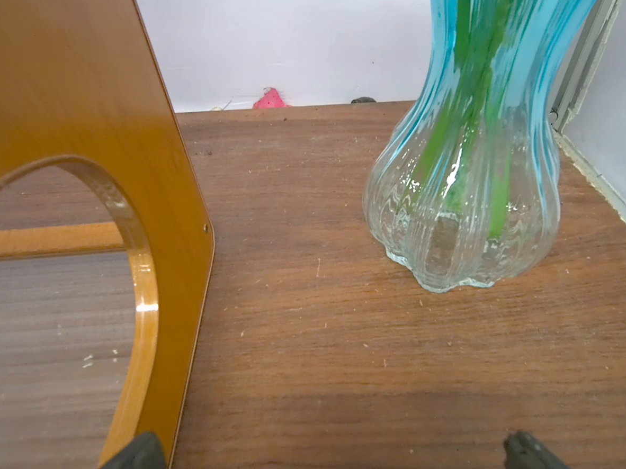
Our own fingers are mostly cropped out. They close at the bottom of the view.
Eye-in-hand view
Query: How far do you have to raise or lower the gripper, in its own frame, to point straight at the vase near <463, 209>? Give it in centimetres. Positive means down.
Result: -2.2
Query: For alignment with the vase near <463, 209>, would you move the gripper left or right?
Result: right
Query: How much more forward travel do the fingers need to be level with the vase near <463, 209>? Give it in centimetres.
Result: 11.9
